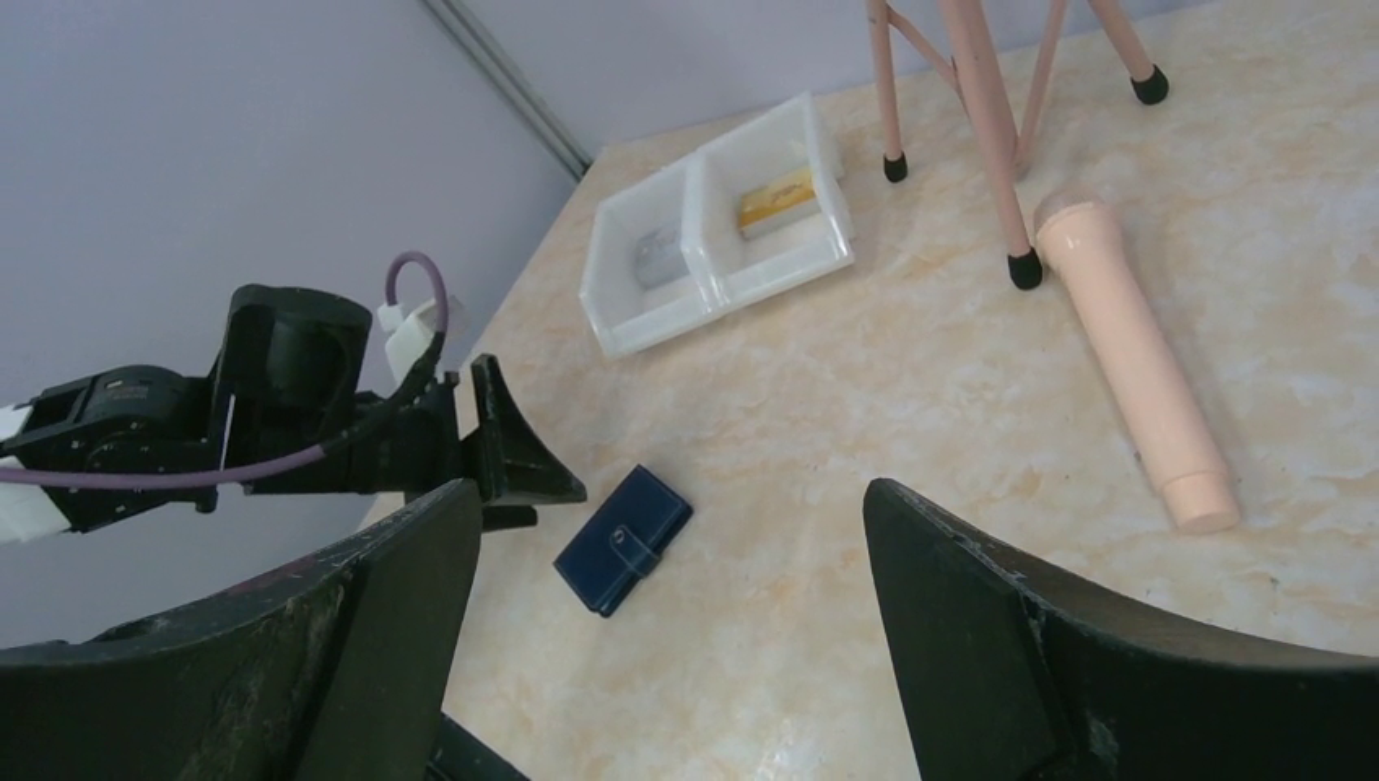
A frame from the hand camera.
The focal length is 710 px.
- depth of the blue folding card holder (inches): 20.5
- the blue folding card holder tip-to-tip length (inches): 4.0
